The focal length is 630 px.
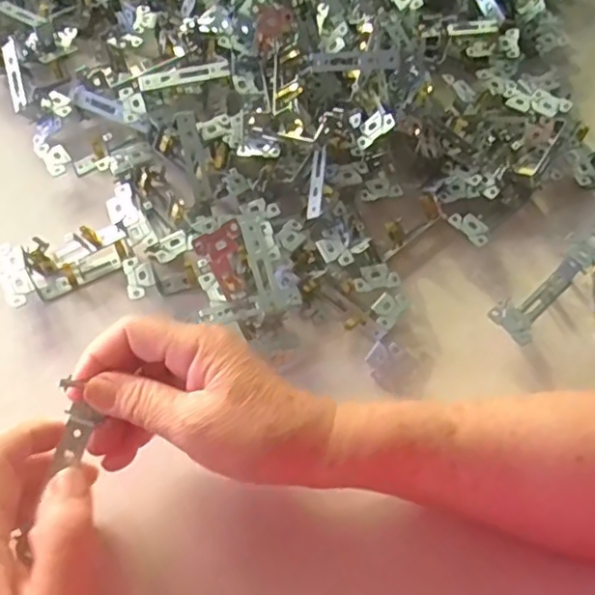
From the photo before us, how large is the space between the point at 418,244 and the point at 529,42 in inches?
9.71

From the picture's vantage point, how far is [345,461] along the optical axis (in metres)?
0.315

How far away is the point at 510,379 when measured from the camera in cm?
43.4

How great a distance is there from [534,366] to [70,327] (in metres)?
0.322

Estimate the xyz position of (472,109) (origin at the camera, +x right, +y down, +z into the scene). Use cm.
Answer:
(14.4, -15.4, 51.6)

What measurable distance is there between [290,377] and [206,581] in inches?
5.30

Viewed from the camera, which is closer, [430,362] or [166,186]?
[430,362]

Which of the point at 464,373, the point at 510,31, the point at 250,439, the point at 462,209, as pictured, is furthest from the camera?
the point at 510,31

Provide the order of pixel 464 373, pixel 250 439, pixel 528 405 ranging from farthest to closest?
pixel 464 373 → pixel 528 405 → pixel 250 439

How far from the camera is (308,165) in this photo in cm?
47.1

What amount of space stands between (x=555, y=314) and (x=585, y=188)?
4.69 inches

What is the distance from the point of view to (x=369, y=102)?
0.494 m

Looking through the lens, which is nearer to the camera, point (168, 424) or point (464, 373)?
point (168, 424)

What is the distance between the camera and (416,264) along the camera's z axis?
18.79 inches

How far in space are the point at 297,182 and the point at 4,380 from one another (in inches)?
9.69

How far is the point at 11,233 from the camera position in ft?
1.549

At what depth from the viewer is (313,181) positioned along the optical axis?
457 millimetres

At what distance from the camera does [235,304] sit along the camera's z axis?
0.421 metres

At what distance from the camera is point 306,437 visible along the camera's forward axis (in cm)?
31.3

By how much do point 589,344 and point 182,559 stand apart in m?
0.311

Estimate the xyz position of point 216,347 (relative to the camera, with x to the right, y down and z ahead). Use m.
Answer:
(-0.042, 0.026, 0.328)

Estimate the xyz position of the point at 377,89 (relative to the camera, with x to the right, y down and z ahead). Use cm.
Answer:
(6.3, -16.4, 49.8)
